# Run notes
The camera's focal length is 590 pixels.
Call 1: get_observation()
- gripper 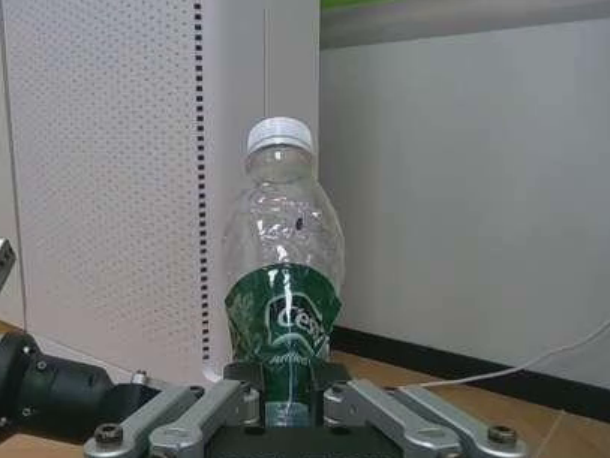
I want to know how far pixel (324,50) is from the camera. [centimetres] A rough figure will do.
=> 131 cm
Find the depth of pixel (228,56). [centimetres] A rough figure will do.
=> 83 cm
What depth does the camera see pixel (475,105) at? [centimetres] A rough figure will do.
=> 114 cm
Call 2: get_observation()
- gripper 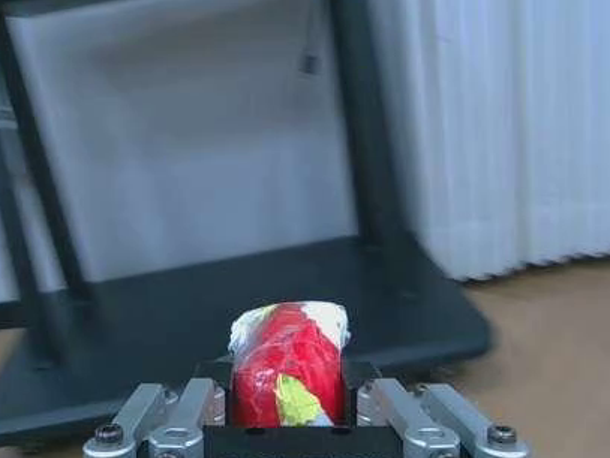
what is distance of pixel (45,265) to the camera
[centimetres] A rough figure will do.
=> 111 cm
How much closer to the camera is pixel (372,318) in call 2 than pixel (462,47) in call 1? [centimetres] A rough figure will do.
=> 31 cm
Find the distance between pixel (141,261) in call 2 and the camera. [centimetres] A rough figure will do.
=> 114 cm
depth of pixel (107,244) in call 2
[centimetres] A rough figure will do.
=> 112 cm
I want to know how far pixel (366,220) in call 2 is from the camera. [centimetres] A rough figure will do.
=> 104 cm
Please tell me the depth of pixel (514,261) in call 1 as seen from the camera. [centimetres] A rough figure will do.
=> 114 cm
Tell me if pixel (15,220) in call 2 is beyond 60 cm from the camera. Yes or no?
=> Yes
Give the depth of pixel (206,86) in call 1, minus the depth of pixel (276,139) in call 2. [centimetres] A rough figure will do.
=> -27 cm
